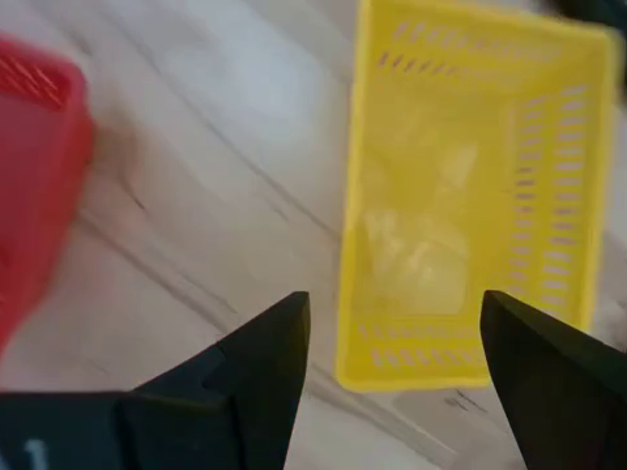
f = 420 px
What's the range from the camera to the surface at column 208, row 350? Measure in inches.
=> 3
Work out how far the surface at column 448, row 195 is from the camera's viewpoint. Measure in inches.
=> 8
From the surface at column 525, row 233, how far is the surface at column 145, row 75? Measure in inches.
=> 8
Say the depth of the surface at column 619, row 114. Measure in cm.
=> 23
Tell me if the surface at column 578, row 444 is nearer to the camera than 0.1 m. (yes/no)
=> yes
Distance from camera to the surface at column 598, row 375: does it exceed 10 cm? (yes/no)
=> no
